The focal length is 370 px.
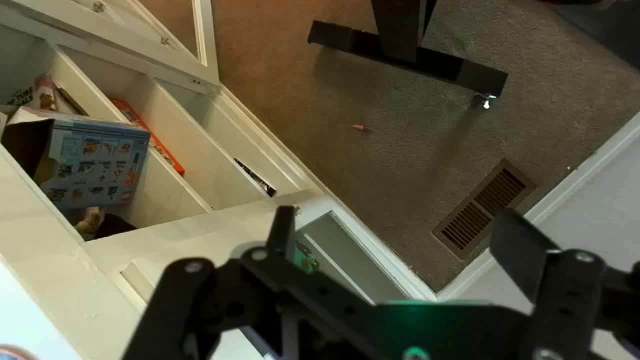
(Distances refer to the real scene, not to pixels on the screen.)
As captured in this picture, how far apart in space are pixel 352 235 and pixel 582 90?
799 mm

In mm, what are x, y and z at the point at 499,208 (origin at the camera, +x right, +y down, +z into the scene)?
(560, 86, 1162)

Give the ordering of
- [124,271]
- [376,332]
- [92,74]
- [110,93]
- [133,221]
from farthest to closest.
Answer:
[110,93]
[92,74]
[133,221]
[124,271]
[376,332]

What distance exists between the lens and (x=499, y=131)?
1145mm

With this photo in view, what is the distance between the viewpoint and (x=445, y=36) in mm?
1164

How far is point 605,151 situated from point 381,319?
125.1 cm

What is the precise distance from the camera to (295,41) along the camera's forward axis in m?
1.28

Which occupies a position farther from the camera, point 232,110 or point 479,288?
point 232,110

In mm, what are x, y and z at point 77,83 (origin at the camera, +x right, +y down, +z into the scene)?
(-469, -187, 703)

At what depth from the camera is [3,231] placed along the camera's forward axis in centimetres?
28.0

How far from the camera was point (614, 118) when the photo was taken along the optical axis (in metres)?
1.06

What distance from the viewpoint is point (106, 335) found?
0.904ft

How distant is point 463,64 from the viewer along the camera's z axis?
109.4cm

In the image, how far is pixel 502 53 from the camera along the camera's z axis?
1.13 m

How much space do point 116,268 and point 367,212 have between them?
0.98 metres

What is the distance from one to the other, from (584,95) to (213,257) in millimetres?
1145

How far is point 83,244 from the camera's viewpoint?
0.33m

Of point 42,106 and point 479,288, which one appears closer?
point 42,106

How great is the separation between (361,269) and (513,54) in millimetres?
793

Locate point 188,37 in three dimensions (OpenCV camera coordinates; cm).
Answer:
(-46.6, -49.8, 127.3)

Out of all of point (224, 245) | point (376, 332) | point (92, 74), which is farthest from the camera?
point (92, 74)

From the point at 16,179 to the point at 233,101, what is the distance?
40.94 inches

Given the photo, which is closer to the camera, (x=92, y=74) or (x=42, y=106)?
(x=42, y=106)
